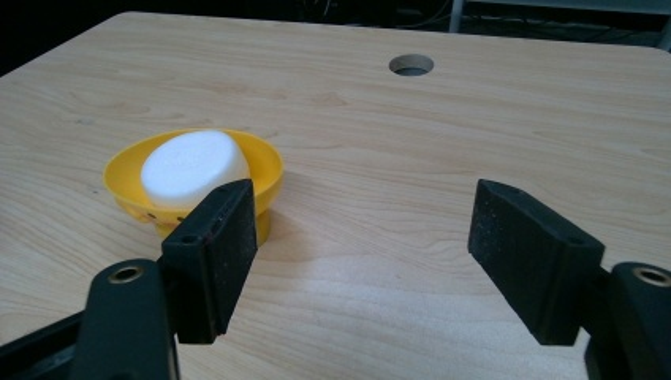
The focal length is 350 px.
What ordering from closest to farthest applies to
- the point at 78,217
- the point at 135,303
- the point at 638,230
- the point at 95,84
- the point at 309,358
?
the point at 135,303 < the point at 309,358 < the point at 638,230 < the point at 78,217 < the point at 95,84

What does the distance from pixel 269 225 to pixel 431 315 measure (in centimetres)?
12.7

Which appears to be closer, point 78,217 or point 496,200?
point 496,200

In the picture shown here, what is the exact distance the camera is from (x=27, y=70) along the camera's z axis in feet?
1.595

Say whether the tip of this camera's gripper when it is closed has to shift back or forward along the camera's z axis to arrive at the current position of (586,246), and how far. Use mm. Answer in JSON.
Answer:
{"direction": "back", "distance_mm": 46}

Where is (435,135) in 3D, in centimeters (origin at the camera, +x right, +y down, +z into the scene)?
(8.9, -4.8, 30.3)

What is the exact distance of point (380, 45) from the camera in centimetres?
42.5

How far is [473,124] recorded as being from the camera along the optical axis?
308 mm

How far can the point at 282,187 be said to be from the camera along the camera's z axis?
0.279m

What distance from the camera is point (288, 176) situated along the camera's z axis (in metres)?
0.287

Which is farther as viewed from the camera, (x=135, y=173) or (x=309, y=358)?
(x=135, y=173)

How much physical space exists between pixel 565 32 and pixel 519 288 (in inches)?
78.46

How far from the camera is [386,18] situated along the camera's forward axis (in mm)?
1850

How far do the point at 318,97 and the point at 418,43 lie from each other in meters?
0.153

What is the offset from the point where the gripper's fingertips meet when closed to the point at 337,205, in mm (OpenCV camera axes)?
(-7, 5, 149)

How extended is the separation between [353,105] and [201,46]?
0.880ft

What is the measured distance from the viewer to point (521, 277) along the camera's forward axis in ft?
0.261

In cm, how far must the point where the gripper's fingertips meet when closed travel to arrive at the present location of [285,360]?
12.3

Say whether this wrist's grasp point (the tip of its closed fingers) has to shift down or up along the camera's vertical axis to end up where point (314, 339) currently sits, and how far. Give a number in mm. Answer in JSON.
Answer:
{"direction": "down", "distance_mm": 79}

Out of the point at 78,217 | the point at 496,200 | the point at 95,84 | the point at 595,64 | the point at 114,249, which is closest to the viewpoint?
the point at 496,200

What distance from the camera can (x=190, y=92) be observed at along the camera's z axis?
1.303ft

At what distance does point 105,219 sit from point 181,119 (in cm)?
13.2

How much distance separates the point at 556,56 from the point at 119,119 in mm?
481

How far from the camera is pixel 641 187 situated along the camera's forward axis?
9.56 inches

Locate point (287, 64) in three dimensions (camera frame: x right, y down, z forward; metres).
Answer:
(-0.058, -0.153, 0.418)

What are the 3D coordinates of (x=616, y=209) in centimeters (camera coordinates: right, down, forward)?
(19.2, 1.4, 23.3)

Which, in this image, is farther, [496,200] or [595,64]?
[595,64]
